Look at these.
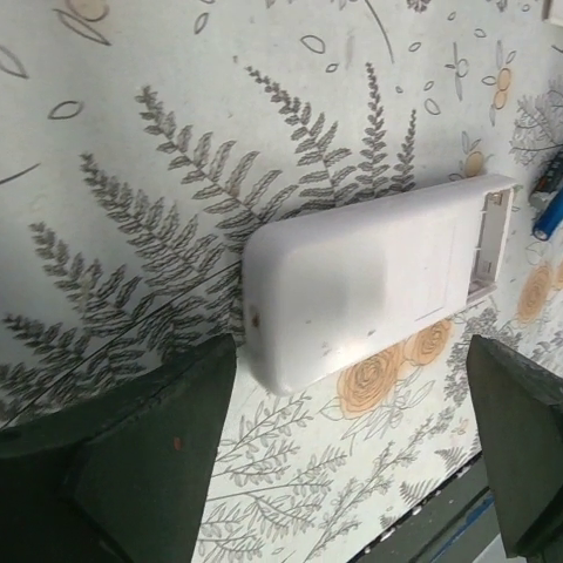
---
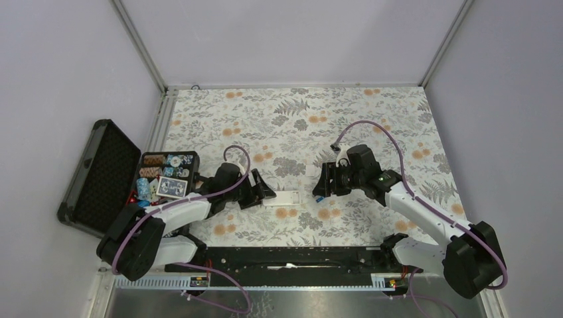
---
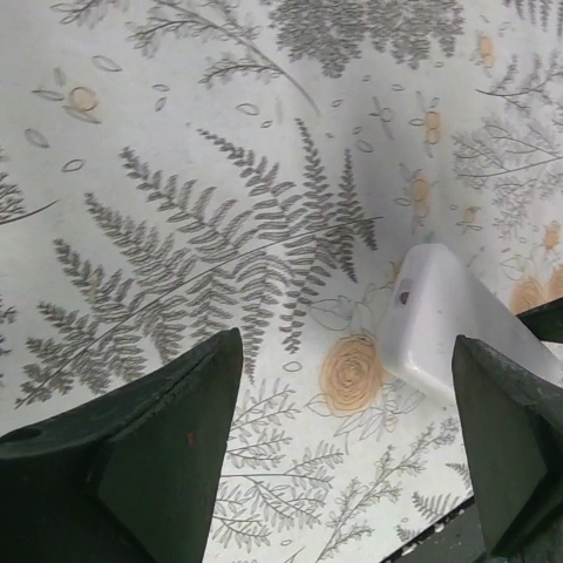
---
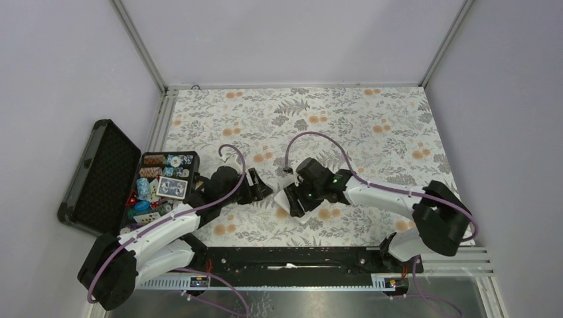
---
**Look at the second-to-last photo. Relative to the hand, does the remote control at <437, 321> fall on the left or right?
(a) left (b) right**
(b)

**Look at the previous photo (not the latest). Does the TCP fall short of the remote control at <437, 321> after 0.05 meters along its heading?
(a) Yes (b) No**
(b)

